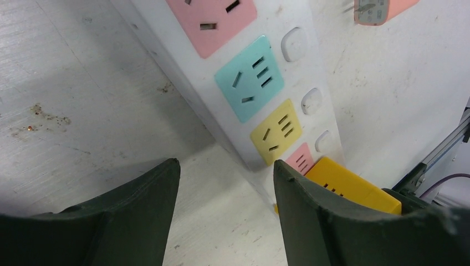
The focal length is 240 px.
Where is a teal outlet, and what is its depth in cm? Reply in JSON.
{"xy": [249, 77], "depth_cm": 12.0}
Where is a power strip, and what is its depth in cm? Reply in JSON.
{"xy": [232, 48], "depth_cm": 10.8}
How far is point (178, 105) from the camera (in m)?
0.138
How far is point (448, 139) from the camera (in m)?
0.507
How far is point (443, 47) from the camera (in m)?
0.303
